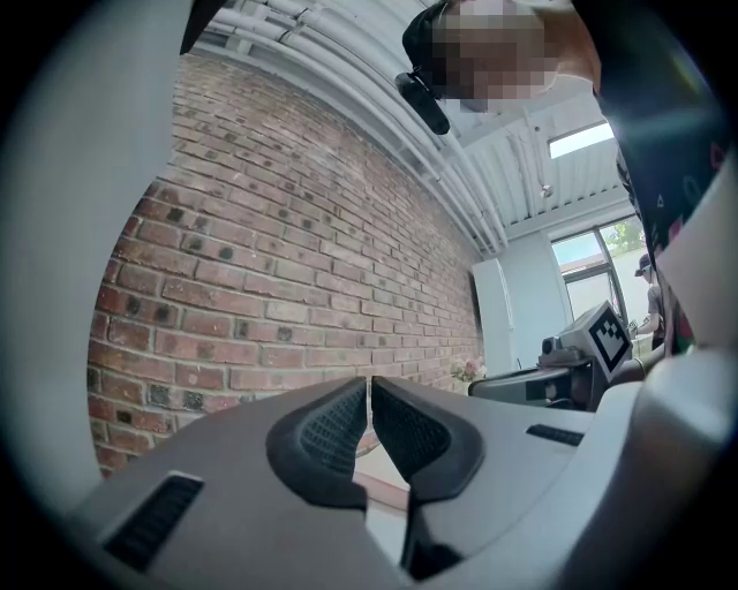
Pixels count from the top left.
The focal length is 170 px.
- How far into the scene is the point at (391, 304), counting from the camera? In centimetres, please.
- 77.6 cm.
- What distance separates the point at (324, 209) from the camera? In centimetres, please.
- 63.2 cm.
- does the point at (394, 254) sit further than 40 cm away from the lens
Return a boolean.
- True
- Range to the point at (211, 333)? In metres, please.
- 0.316 m.
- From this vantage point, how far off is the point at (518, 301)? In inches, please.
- 98.5 in.
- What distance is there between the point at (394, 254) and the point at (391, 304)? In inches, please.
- 11.3 in.
